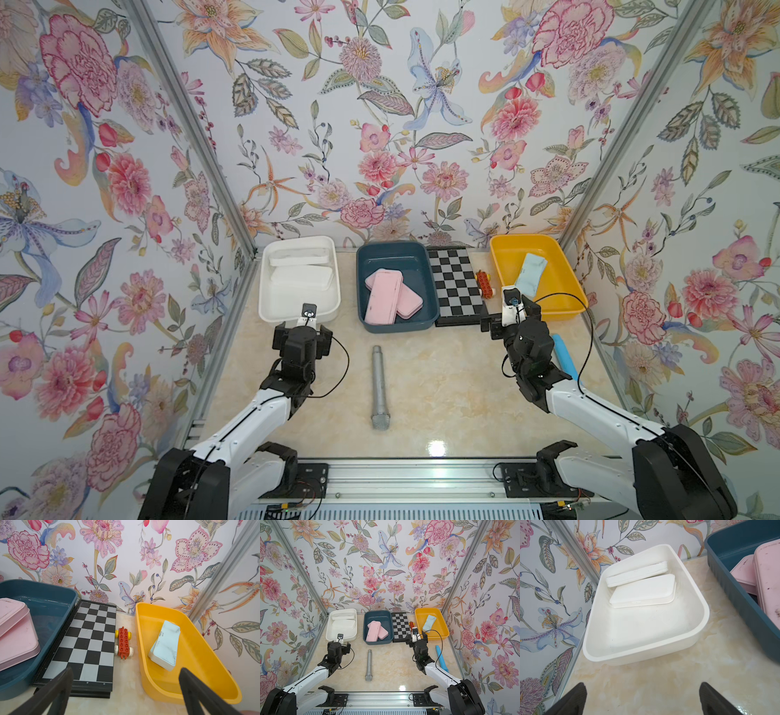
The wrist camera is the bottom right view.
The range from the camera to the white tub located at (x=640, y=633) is 29.4 cm.
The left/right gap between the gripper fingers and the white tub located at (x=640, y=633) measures 0.6 cm left.
